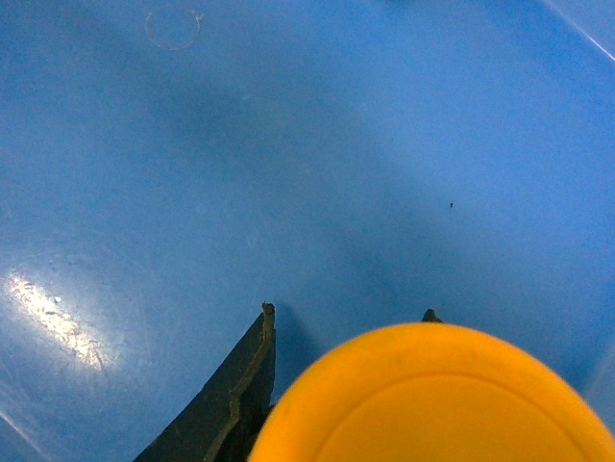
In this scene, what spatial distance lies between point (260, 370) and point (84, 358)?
2.12 inches

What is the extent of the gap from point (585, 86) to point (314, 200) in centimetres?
10.9

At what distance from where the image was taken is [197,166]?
11.5 cm

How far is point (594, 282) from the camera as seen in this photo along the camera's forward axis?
0.399 feet

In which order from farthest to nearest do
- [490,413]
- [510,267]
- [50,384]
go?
[510,267]
[50,384]
[490,413]

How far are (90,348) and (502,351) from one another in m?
0.098

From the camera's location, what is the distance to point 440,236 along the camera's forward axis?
11.9 centimetres

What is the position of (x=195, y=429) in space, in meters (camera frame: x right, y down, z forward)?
(-0.020, 0.031, 0.064)

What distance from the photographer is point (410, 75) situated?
13.0cm

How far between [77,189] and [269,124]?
5.9 cm

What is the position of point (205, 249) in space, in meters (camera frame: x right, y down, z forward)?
(-0.031, 0.002, 0.110)

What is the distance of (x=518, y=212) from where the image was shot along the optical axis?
12.4 centimetres

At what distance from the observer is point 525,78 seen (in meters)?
0.135

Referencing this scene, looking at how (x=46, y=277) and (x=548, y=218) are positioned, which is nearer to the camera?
(x=46, y=277)

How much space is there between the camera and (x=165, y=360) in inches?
4.03

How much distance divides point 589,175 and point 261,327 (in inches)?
4.78

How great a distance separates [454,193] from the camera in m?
0.123

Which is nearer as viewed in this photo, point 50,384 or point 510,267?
point 50,384

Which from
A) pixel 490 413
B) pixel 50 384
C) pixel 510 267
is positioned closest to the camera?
pixel 490 413

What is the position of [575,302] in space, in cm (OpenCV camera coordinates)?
(8.1, 1.9, 11.9)

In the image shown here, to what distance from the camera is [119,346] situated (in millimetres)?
102

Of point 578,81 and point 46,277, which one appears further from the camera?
point 578,81

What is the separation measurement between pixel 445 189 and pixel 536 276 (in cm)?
3.9
